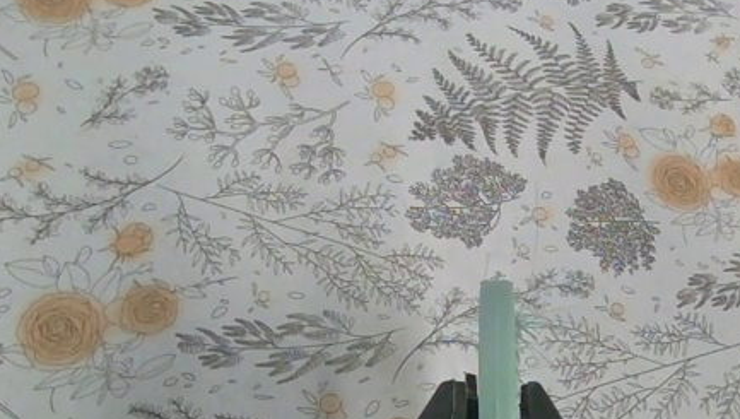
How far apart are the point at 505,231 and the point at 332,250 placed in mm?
99

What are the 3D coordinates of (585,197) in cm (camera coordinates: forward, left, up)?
(43.7, -13.1, 0.8)

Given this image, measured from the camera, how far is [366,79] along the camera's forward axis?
46.6 cm

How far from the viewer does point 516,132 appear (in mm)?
455

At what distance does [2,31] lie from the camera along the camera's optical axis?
18.36 inches

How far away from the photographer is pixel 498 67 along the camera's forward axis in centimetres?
47.5

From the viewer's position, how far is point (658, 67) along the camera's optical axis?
483 millimetres

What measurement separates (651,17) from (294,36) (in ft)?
0.793

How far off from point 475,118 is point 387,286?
0.404ft

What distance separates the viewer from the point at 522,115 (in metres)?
0.461

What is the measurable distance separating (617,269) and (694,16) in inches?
8.31

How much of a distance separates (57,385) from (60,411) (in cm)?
1.3

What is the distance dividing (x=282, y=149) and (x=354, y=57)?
0.078 m

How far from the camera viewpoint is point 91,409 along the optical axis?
1.226 ft

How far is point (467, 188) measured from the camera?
436 millimetres

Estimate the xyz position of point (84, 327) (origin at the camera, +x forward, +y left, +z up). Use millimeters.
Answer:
(392, 139, -60)

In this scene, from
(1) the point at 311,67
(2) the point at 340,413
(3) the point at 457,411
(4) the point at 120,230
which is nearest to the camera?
(3) the point at 457,411

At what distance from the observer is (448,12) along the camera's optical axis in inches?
19.37

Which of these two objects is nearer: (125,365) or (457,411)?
(457,411)

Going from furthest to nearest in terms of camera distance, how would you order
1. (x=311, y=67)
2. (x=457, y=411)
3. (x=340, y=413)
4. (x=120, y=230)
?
(x=311, y=67), (x=120, y=230), (x=340, y=413), (x=457, y=411)

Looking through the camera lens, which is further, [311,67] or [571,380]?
[311,67]

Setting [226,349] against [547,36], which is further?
[547,36]

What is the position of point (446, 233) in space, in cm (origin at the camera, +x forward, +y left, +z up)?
(42.3, -4.5, -1.4)
